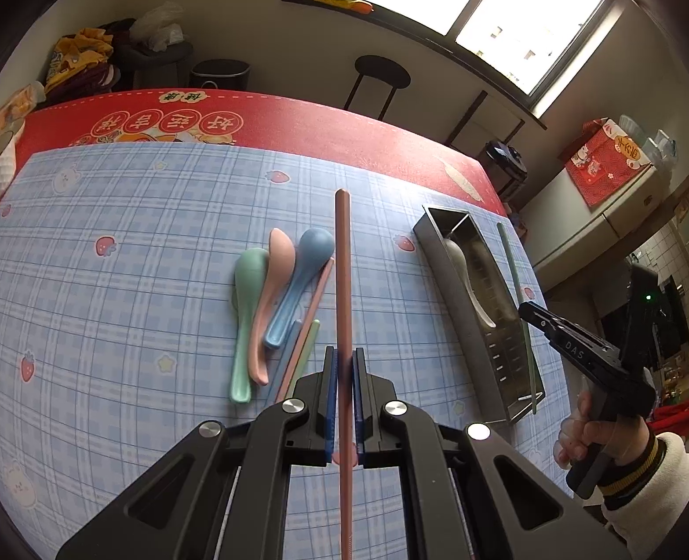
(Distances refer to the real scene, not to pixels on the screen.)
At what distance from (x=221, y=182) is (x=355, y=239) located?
173mm

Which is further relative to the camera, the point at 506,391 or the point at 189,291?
the point at 506,391

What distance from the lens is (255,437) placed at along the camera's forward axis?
6.2 centimetres

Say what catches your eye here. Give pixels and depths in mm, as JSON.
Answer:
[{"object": "tray", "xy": [477, 344], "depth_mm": 260}, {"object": "green spoon", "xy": [244, 296], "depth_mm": 215}, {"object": "pink spoon", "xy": [275, 274], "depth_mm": 225}, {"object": "pink chopstick", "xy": [342, 265], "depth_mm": 128}, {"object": "red mat", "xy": [301, 120], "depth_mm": 403}, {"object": "blue spoon", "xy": [301, 274], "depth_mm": 247}]

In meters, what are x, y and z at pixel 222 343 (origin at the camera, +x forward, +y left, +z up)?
(0.202, 0.100, -0.052)

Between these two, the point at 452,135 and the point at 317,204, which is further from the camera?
the point at 452,135

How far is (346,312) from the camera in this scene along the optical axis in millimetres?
124

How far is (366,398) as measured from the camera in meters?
0.085

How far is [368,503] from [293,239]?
0.266m

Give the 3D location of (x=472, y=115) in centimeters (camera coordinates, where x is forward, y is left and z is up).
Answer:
(111.4, -66.9, 86.7)

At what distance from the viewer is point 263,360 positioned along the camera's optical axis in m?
0.201

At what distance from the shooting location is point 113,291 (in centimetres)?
17.9

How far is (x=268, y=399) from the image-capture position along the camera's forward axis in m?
0.190

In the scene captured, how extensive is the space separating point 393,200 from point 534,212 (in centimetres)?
165.8

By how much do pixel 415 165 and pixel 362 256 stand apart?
0.865ft

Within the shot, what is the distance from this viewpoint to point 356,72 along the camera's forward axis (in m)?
0.907

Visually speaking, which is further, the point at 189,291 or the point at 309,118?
the point at 309,118

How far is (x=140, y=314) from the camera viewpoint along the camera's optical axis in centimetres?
18.3
